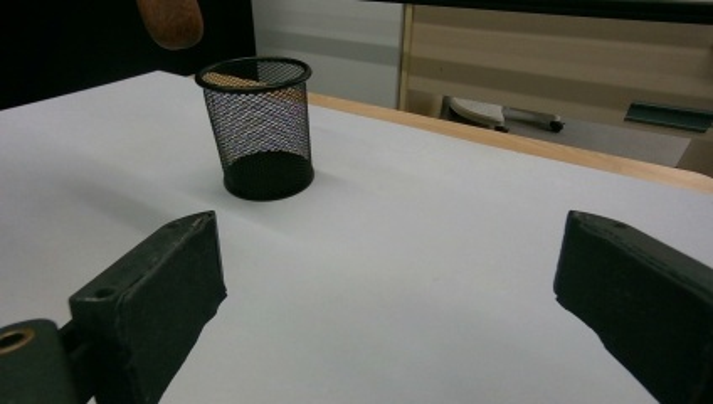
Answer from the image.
How wide is the cup at (259, 127) from the gripper's point of view? Tell me briefly.
0.075 m or so.

Quick question, how long is the cup at (259, 127)? Tell me briefly.
around 0.125 m

